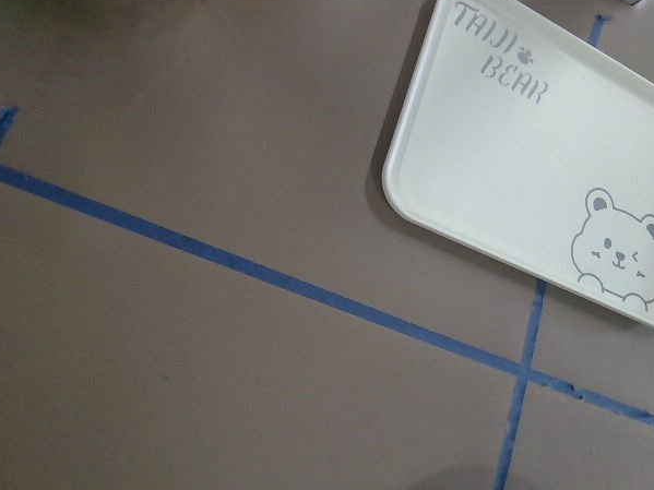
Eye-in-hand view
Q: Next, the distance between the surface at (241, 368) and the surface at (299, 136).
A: around 0.167 m
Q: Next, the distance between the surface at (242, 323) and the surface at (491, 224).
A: around 0.211 m
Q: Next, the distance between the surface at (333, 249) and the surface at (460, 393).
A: around 0.144 m
